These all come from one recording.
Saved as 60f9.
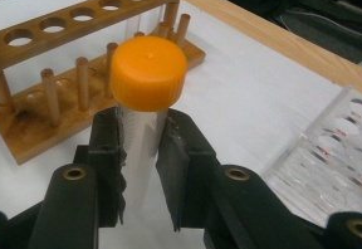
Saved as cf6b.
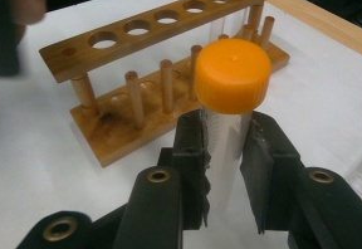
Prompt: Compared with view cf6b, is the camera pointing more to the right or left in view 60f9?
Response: right

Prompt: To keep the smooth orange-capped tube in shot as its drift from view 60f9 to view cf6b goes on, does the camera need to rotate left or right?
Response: right

